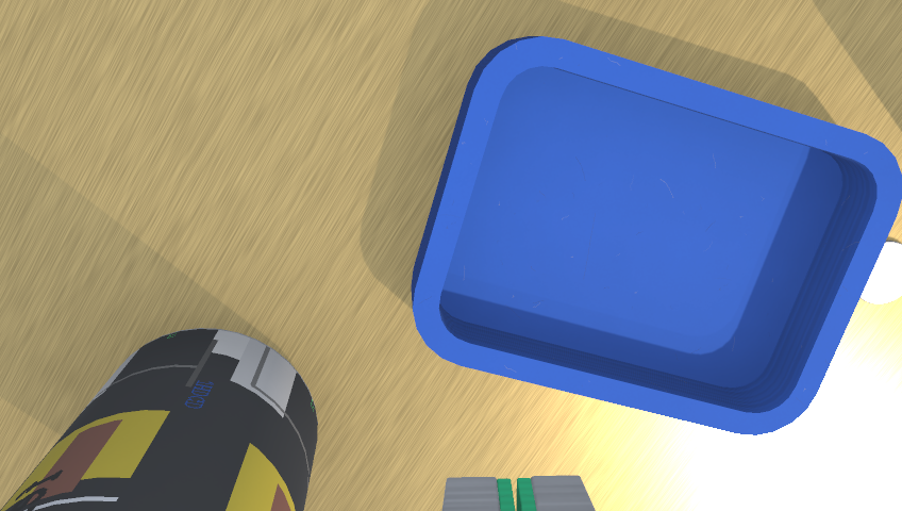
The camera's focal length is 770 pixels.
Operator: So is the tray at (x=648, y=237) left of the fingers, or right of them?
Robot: Right, judging by the image.
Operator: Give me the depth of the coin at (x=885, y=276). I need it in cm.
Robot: Approximately 24.5cm.
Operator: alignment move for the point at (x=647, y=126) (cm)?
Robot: Approximately 5.0cm right and 3.3cm up.
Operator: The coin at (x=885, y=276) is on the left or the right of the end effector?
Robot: Going by the photo, right.
